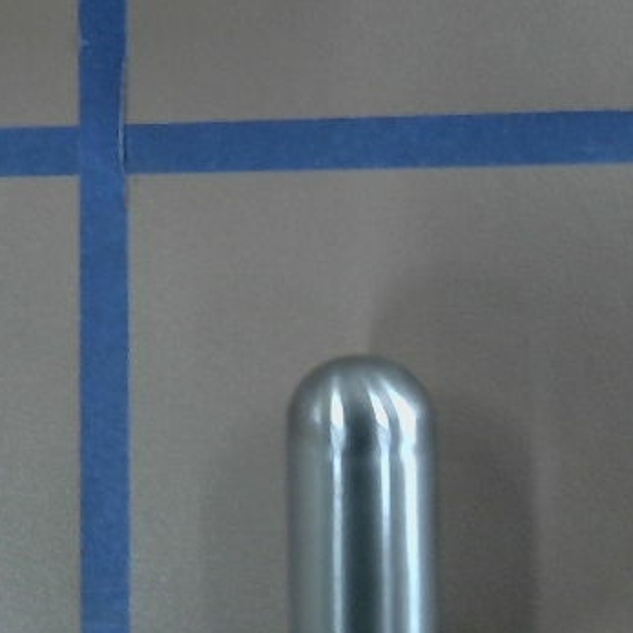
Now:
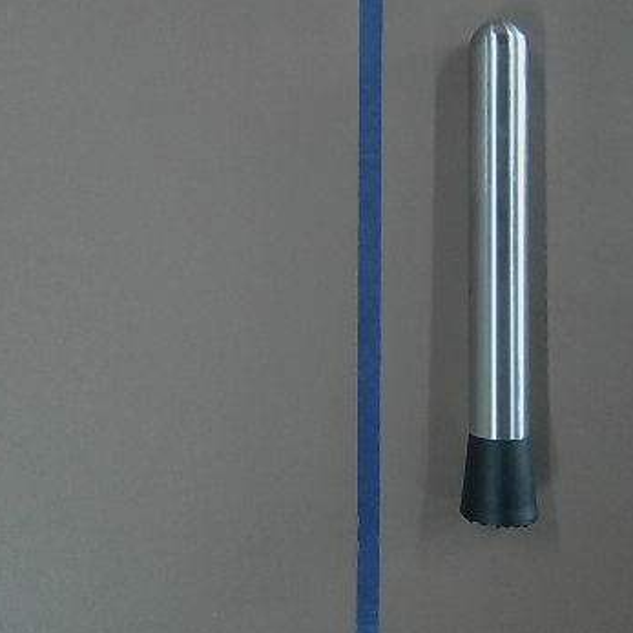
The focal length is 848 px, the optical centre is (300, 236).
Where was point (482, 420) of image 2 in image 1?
out of view
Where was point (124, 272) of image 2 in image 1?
out of view
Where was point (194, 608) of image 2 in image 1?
out of view
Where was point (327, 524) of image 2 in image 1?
out of view
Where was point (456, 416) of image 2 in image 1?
out of view
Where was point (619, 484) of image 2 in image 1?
out of view
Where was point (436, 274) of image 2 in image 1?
out of view
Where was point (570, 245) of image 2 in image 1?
out of view
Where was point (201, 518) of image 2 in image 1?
out of view
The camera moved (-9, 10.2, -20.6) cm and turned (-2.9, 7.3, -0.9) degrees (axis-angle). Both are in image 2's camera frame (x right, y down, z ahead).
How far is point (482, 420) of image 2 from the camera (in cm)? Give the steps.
In image 1: out of view, so can't triangulate
Depth by eye: about 35.5 cm
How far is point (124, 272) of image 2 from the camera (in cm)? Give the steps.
In image 1: out of view, so can't triangulate
Depth by eye: about 36.9 cm
